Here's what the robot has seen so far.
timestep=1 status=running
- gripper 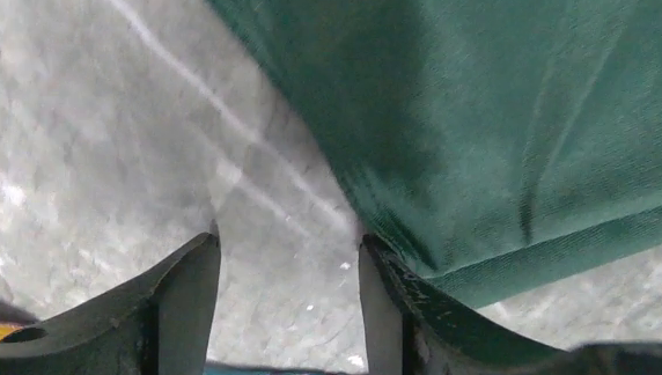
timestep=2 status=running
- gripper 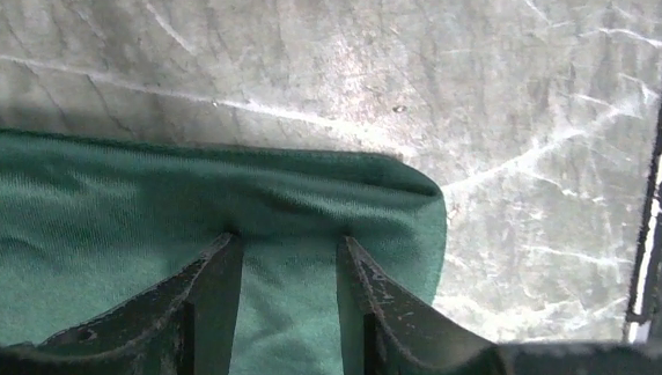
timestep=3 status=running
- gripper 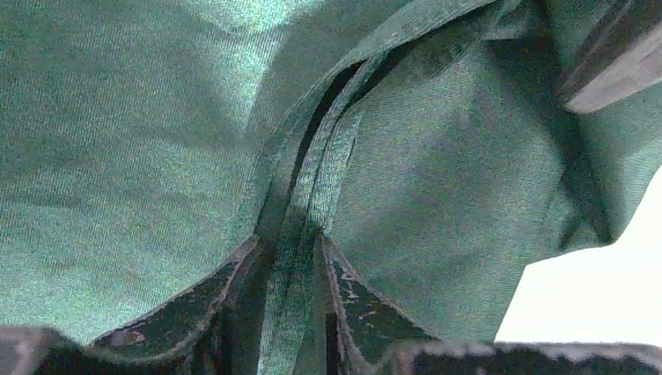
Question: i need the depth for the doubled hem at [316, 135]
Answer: ~14.3 cm

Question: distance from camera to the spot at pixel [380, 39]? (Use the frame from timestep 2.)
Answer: ~15.1 cm

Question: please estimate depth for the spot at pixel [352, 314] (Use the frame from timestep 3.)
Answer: ~8.7 cm

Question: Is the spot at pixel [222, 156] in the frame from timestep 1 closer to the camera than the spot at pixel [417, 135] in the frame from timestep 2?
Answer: yes

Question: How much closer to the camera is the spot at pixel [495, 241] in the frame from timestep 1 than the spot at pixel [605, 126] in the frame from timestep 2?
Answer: 4.5 cm

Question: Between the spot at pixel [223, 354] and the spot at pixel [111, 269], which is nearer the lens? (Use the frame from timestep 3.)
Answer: the spot at pixel [223, 354]

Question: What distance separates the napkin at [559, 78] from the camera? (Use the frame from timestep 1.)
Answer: ~11.8 cm

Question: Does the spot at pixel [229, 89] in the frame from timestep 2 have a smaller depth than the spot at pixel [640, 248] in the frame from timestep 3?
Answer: yes

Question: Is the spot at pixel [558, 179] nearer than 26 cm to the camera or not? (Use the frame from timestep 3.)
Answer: yes

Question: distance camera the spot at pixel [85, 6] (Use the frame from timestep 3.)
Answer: ~13.1 cm

